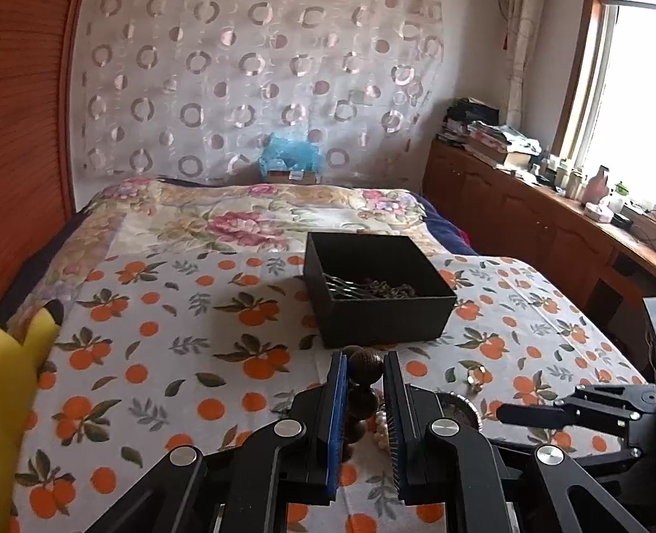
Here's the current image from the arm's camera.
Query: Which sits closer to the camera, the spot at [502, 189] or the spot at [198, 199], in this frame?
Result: the spot at [198, 199]
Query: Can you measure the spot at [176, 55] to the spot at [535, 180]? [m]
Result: approximately 2.16 m
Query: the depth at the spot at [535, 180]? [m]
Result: approximately 1.57 m
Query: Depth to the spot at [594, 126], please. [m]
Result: approximately 1.48 m
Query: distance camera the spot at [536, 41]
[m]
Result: approximately 1.60 m
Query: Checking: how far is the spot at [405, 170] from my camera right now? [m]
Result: approximately 2.29 m
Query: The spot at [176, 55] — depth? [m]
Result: approximately 1.56 m
